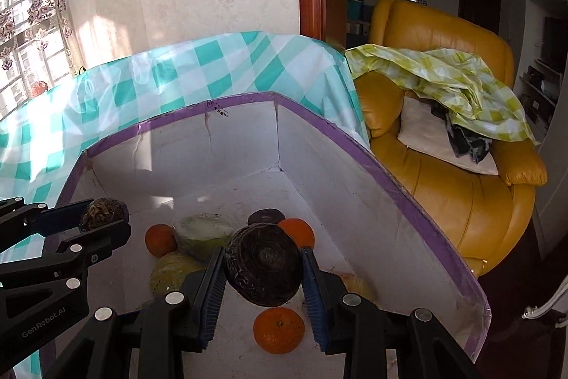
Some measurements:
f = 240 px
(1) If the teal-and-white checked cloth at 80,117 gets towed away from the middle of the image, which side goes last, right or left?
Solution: Right.
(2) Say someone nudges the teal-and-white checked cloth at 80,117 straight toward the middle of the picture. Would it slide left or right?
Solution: Right.
